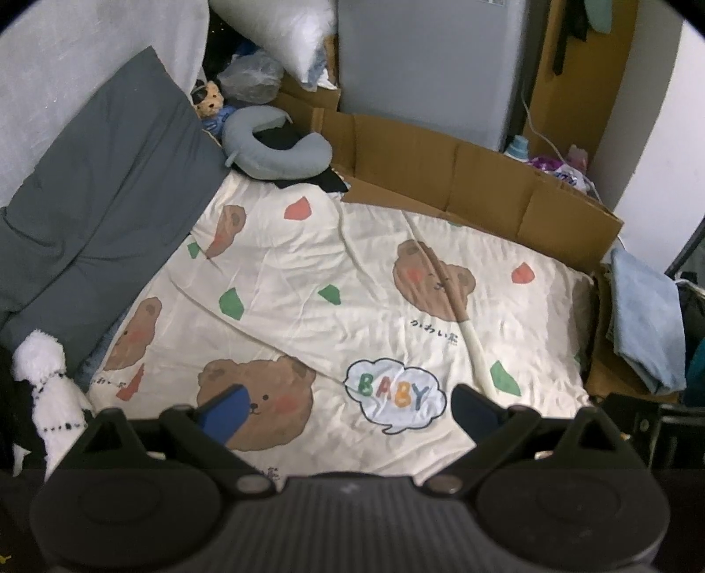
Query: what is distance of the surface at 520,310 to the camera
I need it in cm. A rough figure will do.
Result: Roughly 64 centimetres
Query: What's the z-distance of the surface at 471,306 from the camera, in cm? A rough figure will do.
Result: Roughly 64 centimetres
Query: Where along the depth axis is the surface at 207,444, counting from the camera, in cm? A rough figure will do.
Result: Roughly 7 centimetres
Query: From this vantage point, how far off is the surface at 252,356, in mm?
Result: Roughly 576 millimetres
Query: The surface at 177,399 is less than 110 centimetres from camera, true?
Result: Yes
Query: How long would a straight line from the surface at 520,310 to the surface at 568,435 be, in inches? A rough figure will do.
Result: Roughly 25 inches
